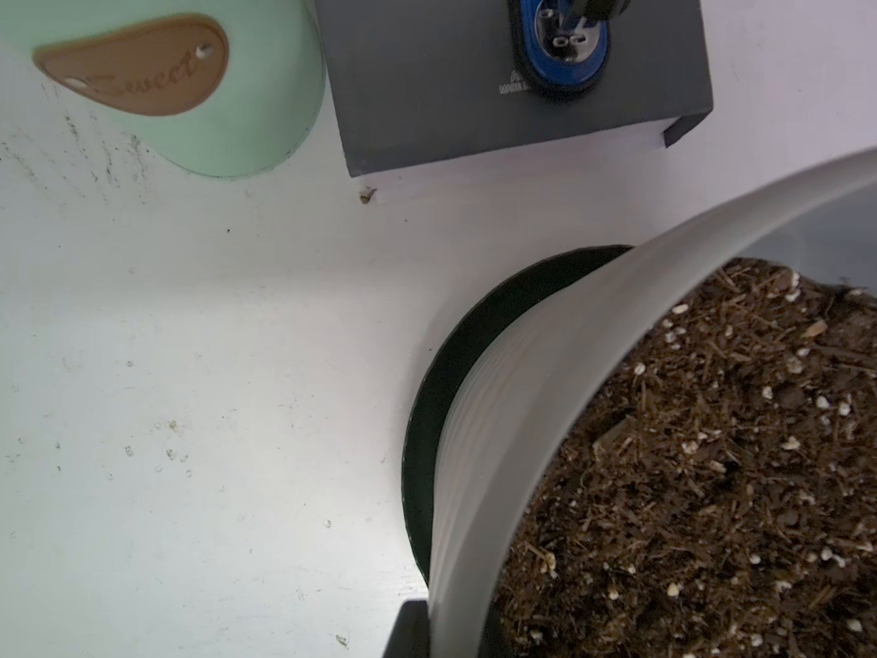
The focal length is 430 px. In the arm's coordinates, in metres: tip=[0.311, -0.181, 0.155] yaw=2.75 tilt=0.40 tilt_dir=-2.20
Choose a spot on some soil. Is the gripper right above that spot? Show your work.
Soil: at (741, 588)
Going straight down, the gripper lands at: (451, 620)
Offset right in the picture ≈ 0.103 m
Offset up in the picture ≈ -0.021 m (measured in the arm's xy plane; from this camera angle, the point appears above the landing spot)
Picture right, in the arm's axes = (cos(yaw), sin(yaw)) = (cos(2.75), sin(2.75)) = (-0.924, 0.382)
Picture up, in the arm's axes = (-sin(yaw), cos(yaw)) = (-0.382, -0.924)
Move = offset right × picture right + offset up × picture up = 0.103 × (-0.924, 0.382) + (-0.021) × (-0.382, -0.924) = (-0.087, 0.059) m
Goal = tip + move = (0.311, -0.181) + (-0.087, 0.059) = (0.224, -0.122) m
Length of the move = √((-0.087)² + 0.059²) = 0.105 m
Lined up (within 0.02 m)? 0.105 ≥ 0.02, so no
